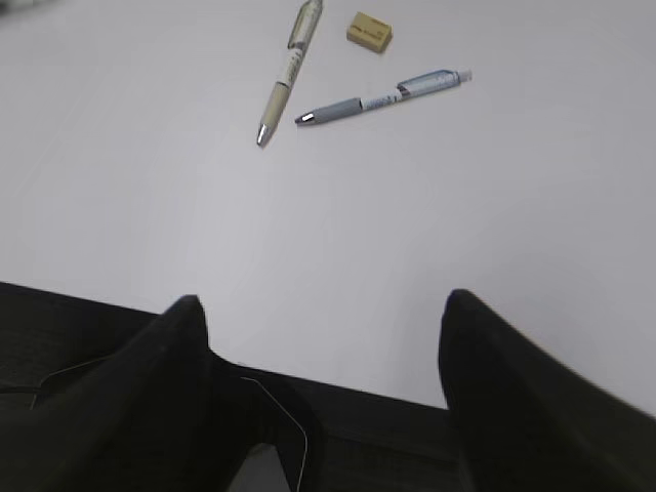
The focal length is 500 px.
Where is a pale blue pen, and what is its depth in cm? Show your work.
Position in the image: (432, 82)
Edges: (295, 121), (471, 71)
Size in pixels = √((471 - 295)² + (121 - 71)²) = 183 px
Real size ≈ 14.6 cm
Depth = focal length · real size / size in pixels = 500 · 14.6 / 183 = 39.9 cm
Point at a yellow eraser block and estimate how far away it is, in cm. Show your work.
Position in the image: (367, 31)
Edges: (351, 24), (388, 41)
Size in pixels = √((388 - 351)² + (41 - 24)²) = 41 px
Real size ≈ 3.3 cm
Depth = focal length · real size / size in pixels = 500 · 3.3 / 41 = 40.2 cm
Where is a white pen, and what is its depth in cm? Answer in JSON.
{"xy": [299, 43], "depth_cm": 40.7}
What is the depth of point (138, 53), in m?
0.42
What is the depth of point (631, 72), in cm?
40.3
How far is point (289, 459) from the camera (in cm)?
101.0
